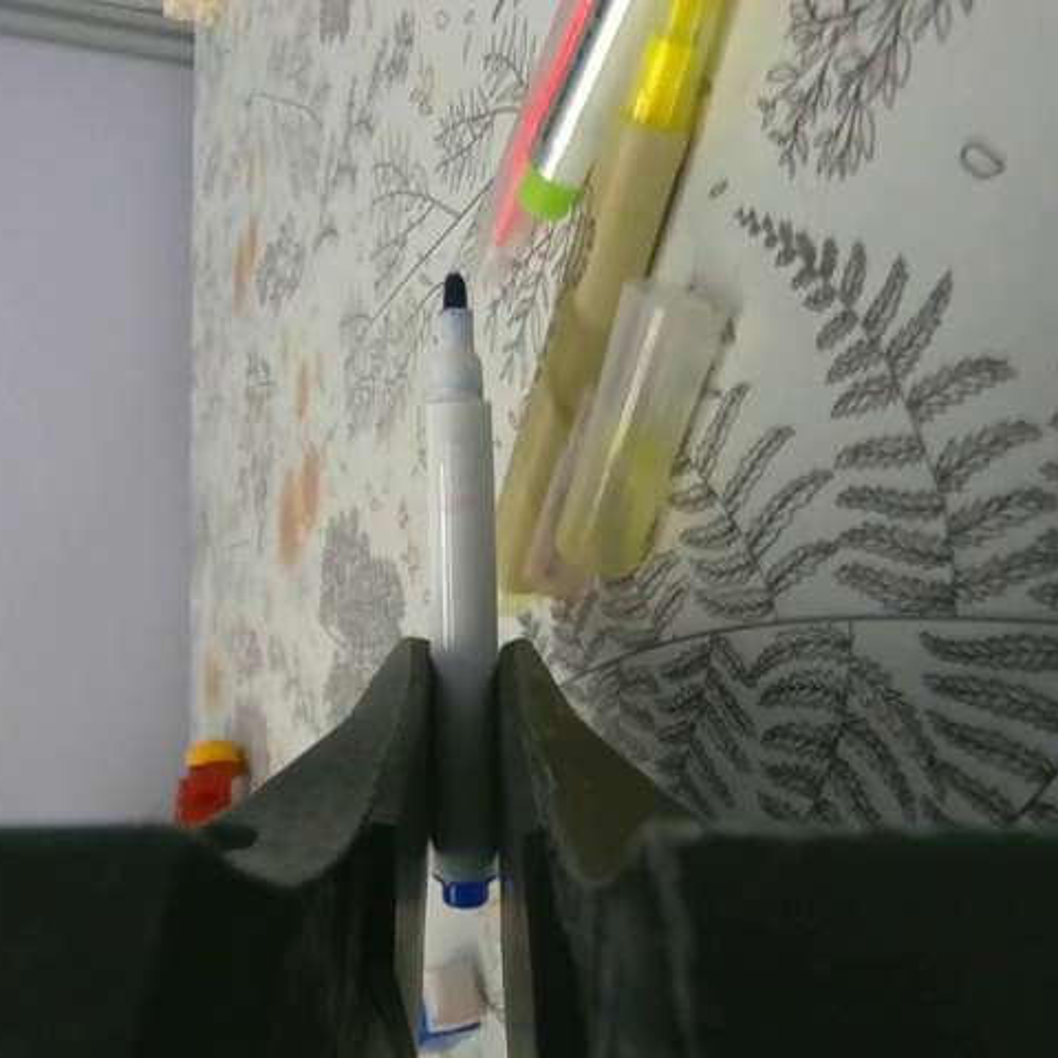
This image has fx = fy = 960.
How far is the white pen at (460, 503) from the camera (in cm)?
13.0
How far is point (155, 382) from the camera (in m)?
0.810
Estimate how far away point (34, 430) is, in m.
0.776
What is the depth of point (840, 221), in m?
0.100
